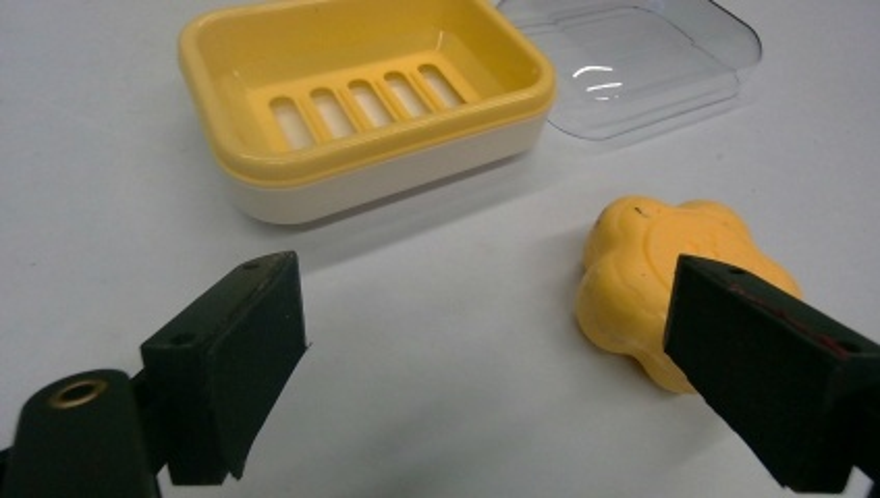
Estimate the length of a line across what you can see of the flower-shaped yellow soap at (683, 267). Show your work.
Actual span: about 6.3 cm
Edge pixels: (597, 345), (740, 218)
Span in the image = sqrt((740 - 597)^2 + (345 - 218)^2) = 191 px
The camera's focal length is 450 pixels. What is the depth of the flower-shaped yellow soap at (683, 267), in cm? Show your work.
Distance from the camera = focal length * actual span / span in the image = 450 * 6.3 / 191 = 14.8 cm
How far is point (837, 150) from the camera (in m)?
0.227
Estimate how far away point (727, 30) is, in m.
0.285
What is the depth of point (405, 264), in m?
0.161
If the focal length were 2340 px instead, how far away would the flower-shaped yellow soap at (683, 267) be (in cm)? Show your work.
Distance from the camera = focal length * actual span / span in the image = 2340 * 6.3 / 191 = 77.2 cm
